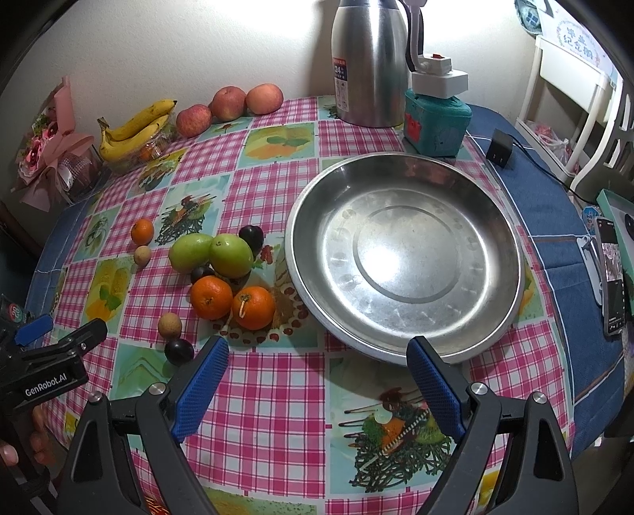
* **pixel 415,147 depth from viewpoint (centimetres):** 29.8
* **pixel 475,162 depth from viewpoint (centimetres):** 28.6
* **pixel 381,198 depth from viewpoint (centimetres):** 26.1
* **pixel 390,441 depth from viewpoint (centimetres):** 14.3
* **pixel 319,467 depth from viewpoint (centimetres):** 13.9
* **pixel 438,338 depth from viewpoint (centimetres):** 18.1
